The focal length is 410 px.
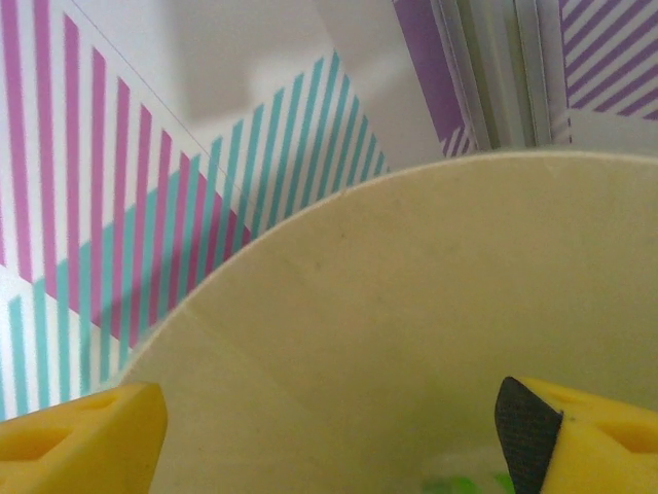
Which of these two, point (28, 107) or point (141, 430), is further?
point (28, 107)

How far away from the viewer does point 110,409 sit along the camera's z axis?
0.075 m

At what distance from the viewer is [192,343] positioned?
0.572 ft

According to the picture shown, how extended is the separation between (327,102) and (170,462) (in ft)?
0.592

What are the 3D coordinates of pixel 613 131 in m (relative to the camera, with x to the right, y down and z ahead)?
(0.159, -0.064, 0.220)

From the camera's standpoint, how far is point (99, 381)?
0.687 feet

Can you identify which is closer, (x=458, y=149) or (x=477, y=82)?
(x=477, y=82)

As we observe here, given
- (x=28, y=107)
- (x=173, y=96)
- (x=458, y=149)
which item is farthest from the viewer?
(x=458, y=149)

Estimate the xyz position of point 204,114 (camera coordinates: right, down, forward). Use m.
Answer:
(-0.053, -0.059, 0.179)

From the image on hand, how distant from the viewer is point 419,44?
0.217 m

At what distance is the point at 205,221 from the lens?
0.200 metres

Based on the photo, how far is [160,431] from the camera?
0.092m

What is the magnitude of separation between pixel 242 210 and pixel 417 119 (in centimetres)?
11.6

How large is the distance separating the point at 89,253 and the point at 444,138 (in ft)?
0.683

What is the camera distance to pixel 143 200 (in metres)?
0.182

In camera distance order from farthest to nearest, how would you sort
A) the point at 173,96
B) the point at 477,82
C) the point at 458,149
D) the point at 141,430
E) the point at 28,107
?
the point at 458,149, the point at 477,82, the point at 173,96, the point at 28,107, the point at 141,430

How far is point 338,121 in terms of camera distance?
21.3 centimetres

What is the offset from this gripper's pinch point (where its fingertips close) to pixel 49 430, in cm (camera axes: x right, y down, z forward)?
(-4.9, -0.4, -2.4)

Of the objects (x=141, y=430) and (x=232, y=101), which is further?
(x=232, y=101)

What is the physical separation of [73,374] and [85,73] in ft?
0.468

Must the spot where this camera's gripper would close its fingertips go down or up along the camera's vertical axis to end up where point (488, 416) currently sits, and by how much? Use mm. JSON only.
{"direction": "down", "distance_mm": 52}

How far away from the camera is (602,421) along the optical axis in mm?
69

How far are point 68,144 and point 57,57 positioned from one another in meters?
0.032

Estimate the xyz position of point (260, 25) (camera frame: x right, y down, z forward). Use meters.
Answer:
(-0.028, -0.097, 0.174)

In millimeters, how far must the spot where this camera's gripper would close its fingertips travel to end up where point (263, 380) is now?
106

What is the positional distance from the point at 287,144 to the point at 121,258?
0.097 meters

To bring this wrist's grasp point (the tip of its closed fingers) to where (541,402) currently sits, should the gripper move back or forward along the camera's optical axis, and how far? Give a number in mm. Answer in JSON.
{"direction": "back", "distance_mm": 18}
